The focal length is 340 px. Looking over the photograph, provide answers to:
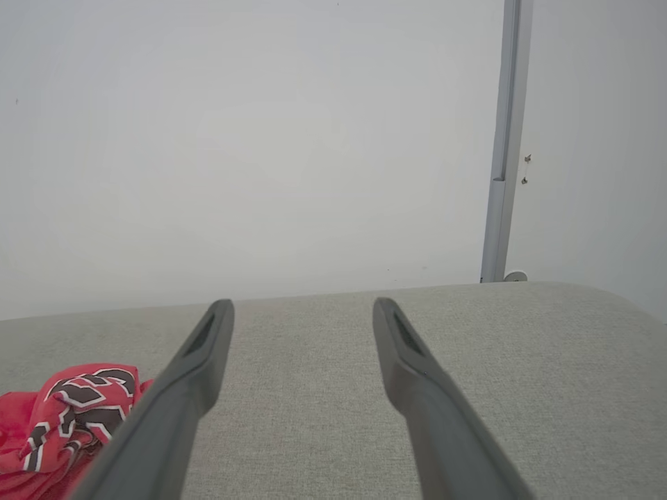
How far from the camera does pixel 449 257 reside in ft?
2.130

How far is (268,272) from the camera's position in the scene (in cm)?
65.1

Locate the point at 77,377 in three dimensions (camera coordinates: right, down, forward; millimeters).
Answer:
(-199, 100, 245)

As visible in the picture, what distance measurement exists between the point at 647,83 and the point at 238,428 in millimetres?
796

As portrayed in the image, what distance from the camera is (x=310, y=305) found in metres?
0.462

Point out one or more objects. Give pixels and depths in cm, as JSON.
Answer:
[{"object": "garment", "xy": [32, 430], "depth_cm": 19.5}]

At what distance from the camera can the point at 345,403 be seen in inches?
12.09

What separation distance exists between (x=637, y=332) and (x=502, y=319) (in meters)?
0.133

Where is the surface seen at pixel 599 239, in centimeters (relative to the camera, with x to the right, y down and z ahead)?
(51.2, -2.1, 71.3)

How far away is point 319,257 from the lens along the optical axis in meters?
0.642

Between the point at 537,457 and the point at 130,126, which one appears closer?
the point at 537,457

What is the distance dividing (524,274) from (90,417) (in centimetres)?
75.7

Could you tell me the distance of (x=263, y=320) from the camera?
43.5cm

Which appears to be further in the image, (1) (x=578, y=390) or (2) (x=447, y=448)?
(1) (x=578, y=390)

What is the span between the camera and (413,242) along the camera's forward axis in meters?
0.635

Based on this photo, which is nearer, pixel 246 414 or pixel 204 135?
pixel 246 414

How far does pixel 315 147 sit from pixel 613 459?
49.5 cm

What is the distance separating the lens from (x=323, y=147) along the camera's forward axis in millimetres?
562
